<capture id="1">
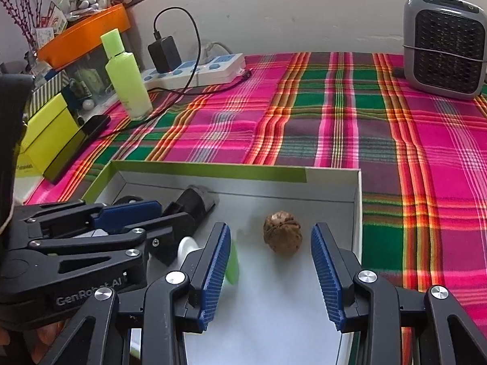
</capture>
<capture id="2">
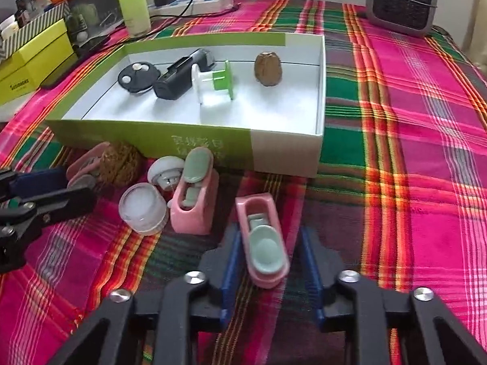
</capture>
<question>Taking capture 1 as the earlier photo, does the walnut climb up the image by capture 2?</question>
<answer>Yes.</answer>
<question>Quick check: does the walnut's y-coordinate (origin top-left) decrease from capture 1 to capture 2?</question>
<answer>Yes.</answer>
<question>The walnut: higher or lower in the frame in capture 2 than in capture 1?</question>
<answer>Higher.</answer>
